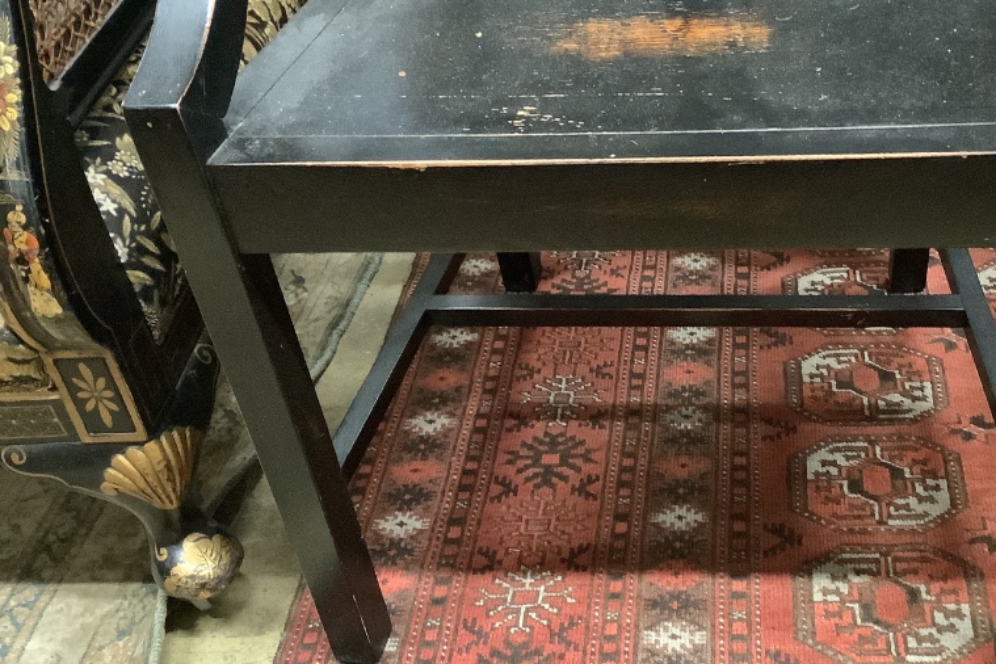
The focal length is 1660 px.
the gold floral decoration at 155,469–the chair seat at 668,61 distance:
0.53 m
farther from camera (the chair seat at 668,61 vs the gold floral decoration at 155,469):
the gold floral decoration
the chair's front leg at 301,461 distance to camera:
1.22 m
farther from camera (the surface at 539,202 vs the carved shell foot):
the carved shell foot
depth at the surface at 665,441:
1.56 m
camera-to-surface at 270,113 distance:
1.11 m
